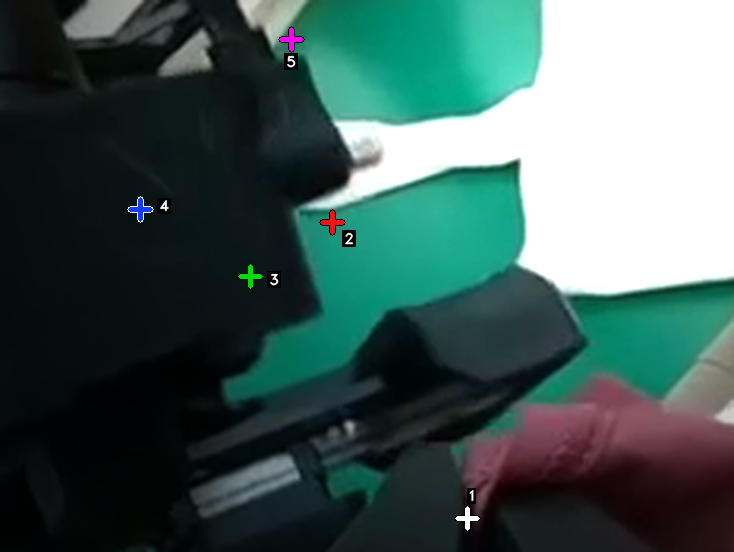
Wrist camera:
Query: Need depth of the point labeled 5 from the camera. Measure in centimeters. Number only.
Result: 56.6
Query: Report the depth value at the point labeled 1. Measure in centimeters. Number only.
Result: 8.3
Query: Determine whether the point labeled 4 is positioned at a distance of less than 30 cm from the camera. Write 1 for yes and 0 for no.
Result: 1
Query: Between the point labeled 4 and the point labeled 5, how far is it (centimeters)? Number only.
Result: 45.3
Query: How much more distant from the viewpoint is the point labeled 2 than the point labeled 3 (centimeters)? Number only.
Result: 34.2
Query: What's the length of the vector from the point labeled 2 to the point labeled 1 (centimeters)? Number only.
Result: 39.4
